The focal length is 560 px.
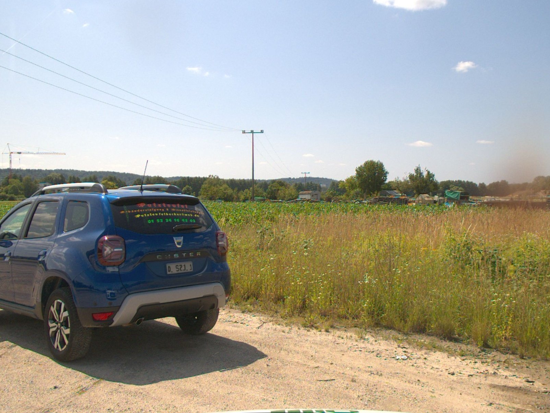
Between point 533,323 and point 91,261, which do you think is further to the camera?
point 533,323

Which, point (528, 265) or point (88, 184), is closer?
point (88, 184)

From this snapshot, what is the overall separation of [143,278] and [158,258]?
24 cm

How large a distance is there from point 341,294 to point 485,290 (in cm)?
186

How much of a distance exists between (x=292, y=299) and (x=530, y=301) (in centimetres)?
314

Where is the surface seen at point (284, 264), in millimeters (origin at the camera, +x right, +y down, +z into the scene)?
(161, 895, 9014)

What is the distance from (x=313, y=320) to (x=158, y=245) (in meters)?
2.48

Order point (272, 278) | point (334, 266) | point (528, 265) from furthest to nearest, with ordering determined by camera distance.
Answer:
1. point (272, 278)
2. point (334, 266)
3. point (528, 265)

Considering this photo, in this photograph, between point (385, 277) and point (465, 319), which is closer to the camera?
point (465, 319)

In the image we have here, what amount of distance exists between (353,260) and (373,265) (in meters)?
1.32

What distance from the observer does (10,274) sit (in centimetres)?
630

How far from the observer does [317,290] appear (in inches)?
305

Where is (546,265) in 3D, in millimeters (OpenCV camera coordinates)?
(3772, 777, 7651)

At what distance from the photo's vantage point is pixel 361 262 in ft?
25.3

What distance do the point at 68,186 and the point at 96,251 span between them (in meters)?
1.30

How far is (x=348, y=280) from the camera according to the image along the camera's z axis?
771 cm

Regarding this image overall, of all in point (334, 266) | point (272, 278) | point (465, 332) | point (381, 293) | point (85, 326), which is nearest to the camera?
point (85, 326)

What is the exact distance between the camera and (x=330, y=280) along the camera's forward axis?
7994mm

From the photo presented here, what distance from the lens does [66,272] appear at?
5.22 m

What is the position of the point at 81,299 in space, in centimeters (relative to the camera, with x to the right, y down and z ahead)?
(-178, 82, 516)

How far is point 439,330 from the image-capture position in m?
6.42

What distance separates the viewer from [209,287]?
5.69 m

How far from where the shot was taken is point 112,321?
5.13 metres
